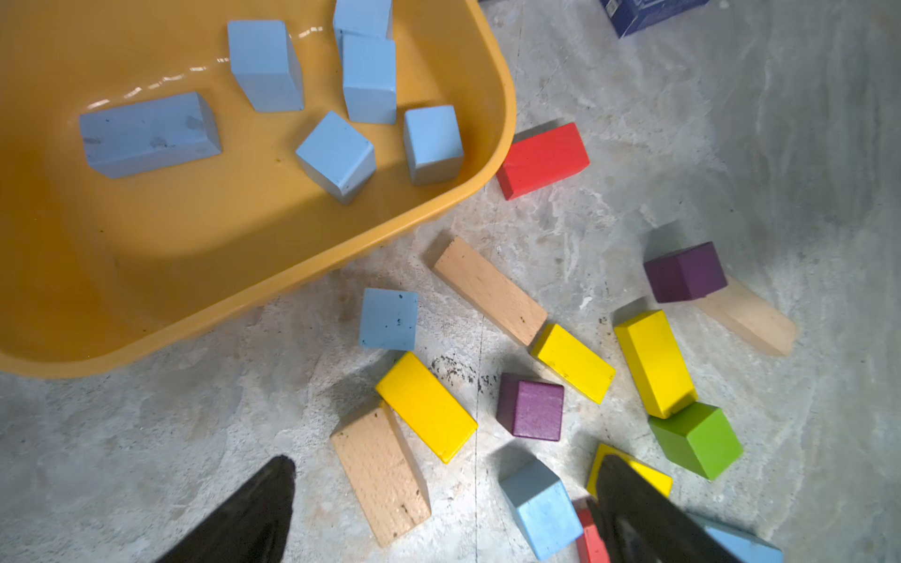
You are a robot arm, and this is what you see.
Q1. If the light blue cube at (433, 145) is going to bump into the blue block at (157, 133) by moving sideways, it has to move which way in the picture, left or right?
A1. left

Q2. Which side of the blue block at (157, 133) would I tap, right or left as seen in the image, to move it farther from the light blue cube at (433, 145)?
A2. right

